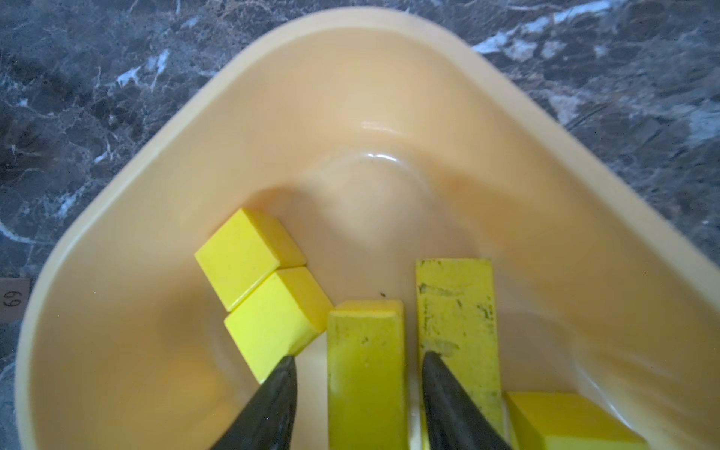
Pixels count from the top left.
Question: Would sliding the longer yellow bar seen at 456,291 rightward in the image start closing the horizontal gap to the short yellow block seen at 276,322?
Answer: no

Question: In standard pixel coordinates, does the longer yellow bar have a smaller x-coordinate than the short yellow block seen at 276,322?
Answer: no

